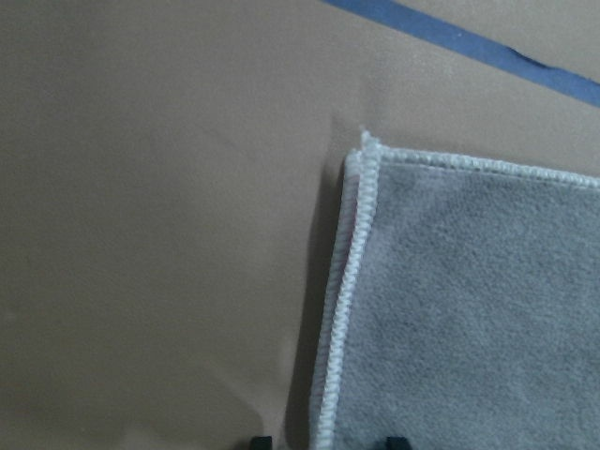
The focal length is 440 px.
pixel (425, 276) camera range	0.164 m
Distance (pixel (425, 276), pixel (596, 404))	0.093 m
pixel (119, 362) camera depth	0.145 m
